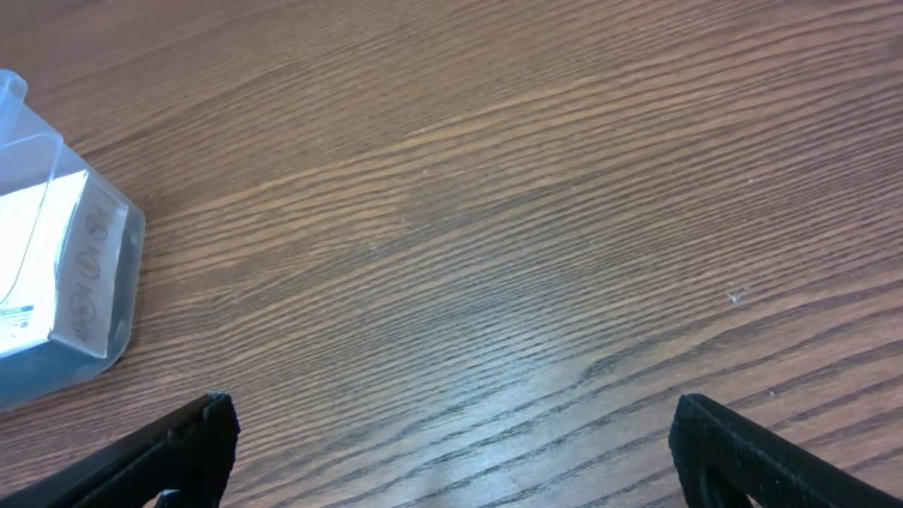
- What lateral correction lines the TCP up with the container near 71,220? (in cm) Round it.
= 19 to the left
- How much reach is still needed along the approach axis to get level with the container near 71,220? (in cm) Round it. Number only.
= 14
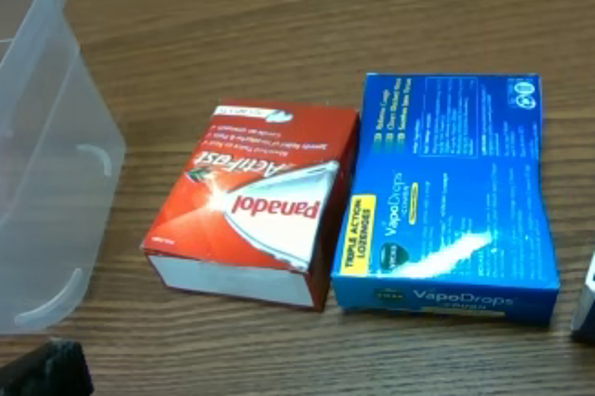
- What lateral correction lines the TCP up with the red box near 243,234? (in cm) Round it.
= 5 to the left
- How much reach is still needed along the approach axis to get level with the red box near 243,234? (in cm) Round it. Number only.
= 12
